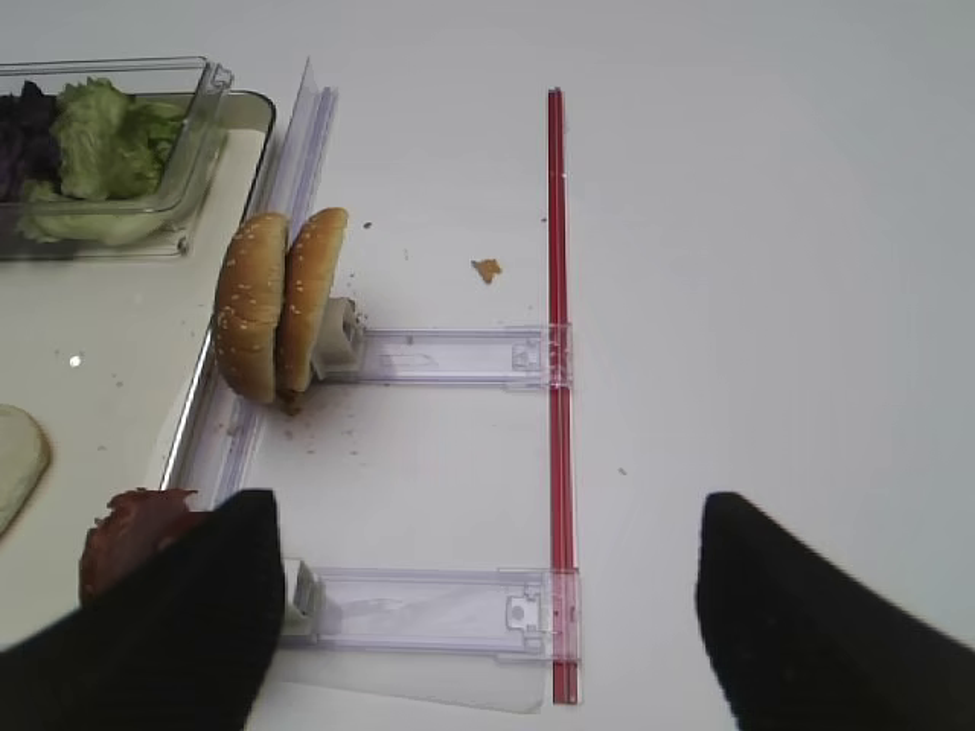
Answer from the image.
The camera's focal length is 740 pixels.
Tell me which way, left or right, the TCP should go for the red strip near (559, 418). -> right
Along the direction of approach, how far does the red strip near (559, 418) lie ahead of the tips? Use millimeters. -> 244
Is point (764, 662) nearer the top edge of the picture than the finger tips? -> no
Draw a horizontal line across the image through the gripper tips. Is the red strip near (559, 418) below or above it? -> above
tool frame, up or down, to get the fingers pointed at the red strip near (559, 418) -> down
